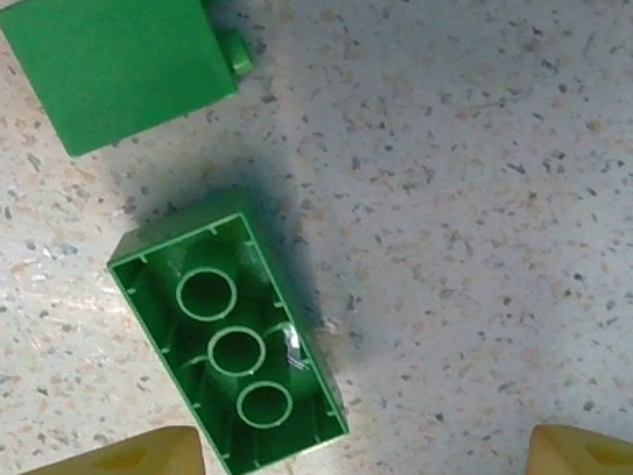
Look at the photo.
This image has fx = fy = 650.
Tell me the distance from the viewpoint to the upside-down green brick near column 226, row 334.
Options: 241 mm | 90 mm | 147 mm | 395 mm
147 mm

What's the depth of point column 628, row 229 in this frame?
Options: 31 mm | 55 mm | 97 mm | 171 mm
171 mm

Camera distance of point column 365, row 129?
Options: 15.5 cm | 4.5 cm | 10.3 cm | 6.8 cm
15.5 cm

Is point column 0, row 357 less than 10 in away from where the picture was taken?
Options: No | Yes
Yes

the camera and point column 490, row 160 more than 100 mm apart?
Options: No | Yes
Yes

